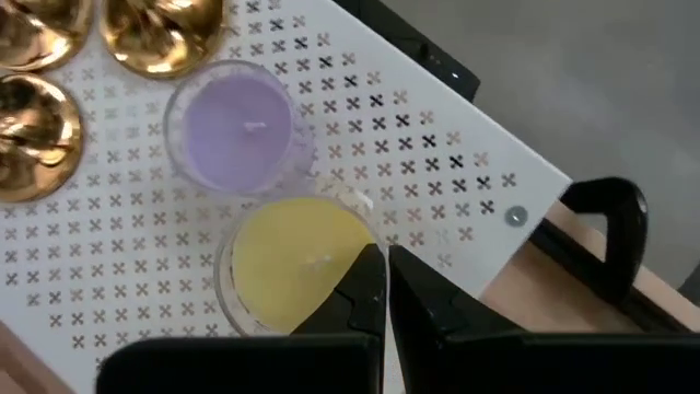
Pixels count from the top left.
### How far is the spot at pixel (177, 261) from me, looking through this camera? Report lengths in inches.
It's about 6.8 inches away.

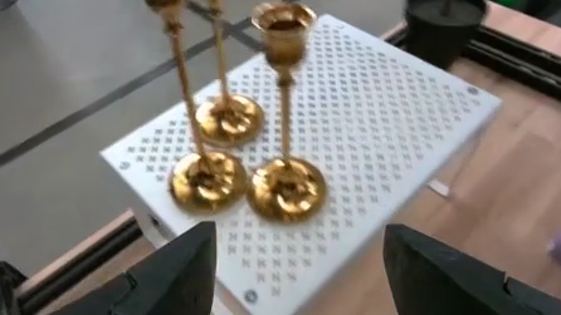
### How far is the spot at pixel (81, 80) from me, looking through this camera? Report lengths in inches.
It's about 82.9 inches away.

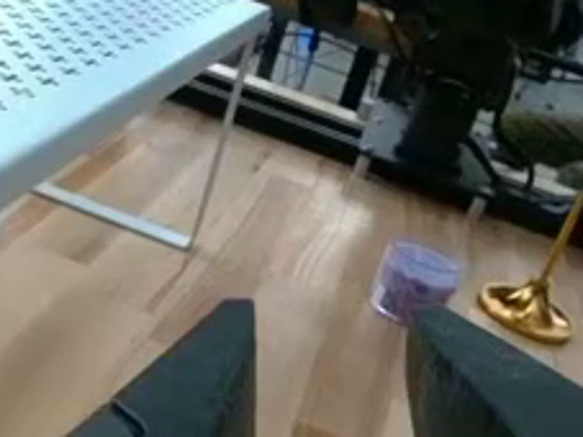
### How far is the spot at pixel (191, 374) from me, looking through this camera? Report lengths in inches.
It's about 3.3 inches away.

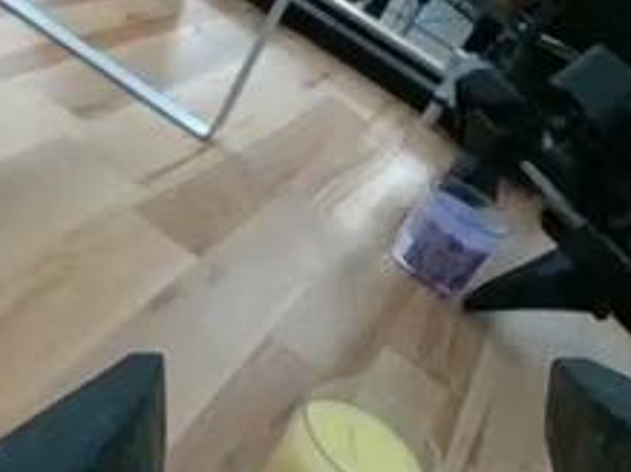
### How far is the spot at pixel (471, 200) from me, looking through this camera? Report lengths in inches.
It's about 20.7 inches away.

